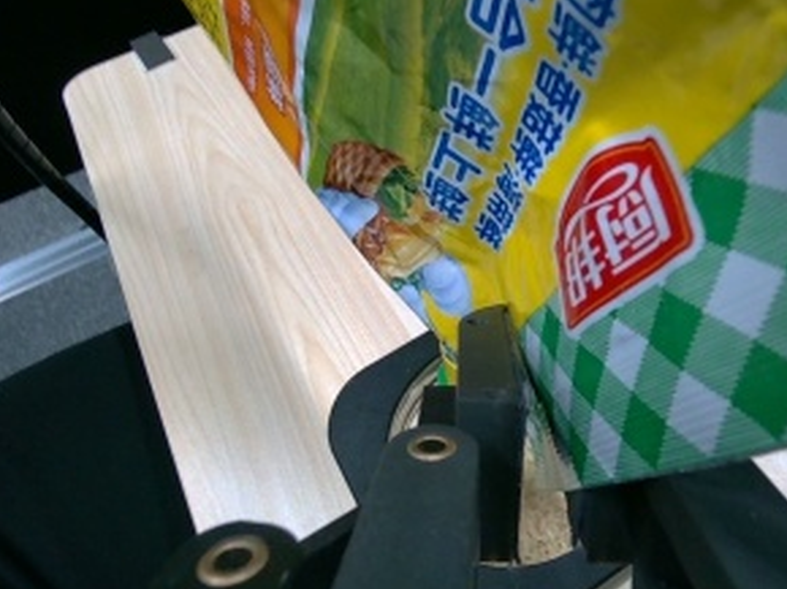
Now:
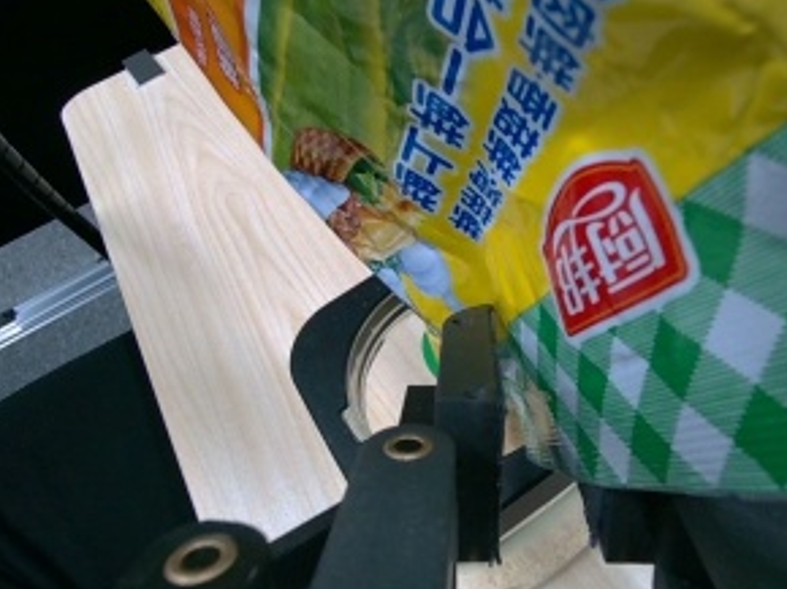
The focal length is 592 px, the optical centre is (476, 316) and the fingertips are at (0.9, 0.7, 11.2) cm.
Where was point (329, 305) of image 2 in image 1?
[369, 367]
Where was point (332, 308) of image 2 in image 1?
[373, 371]
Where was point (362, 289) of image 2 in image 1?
[403, 354]
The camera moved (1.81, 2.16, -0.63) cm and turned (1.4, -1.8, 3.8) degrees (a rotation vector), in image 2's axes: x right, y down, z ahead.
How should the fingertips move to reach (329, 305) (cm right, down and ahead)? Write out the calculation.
Match in image 1: (369, 367)
Lens distortion: small
Corrected for the turn = (369, 367) rotated by (-1.4, 1.8, -3.8) degrees = (392, 388)
Parallax in y = 388 - 305 = 83 px
Pixels from centre = 388 - 316 = 72 px
Depth = (focal length * move down - pixels from centre * move ahead) / parallax = (592 * 2.16 - 72 * (-0.63)) / 83 = (1278.72 - (-45.36)) / 83 = 1324.08 / 83 = 16.0 cm
Right of the camera = (x - centre x) * depth / focal length = (329 - 476) * 16.0 / 592 = -4.0 cm
Down from the camera = (y - centre y) * depth / focal length = (305 - 316) * 16.0 / 592 = -0.3 cm
Offset = (right, down, depth) - fingertips = (-4.0, -0.3, 16.0) - (0.9, 0.7, 11.2) = (-4.9, -1.0, 4.8) cm
Between the fingers? no
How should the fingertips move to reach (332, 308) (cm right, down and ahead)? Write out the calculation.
Match in image 1: (373, 371)
Lens distortion: small
Corrected for the turn = (373, 371) rotated by (-1.4, 1.8, -3.8) degrees = (396, 391)
Parallax in y = 391 - 308 = 83 px
Pixels from centre = 391 - 316 = 75 px
Depth = (focal length * move down - pixels from centre * move ahead) / parallax = (592 * 2.16 - 75 * (-0.63)) / 83 = (1278.72 - (-47.25)) / 83 = 1325.97 / 83 = 16.0 cm
Right of the camera = (x - centre x) * depth / focal length = (332 - 476) * 16.0 / 592 = -3.9 cm
Down from the camera = (y - centre y) * depth / focal length = (308 - 316) * 16.0 / 592 = -0.2 cm
Offset = (right, down, depth) - fingertips = (-3.9, -0.2, 16.0) - (0.9, 0.7, 11.2) = (-4.8, -0.9, 4.8) cm
Between the fingers? no
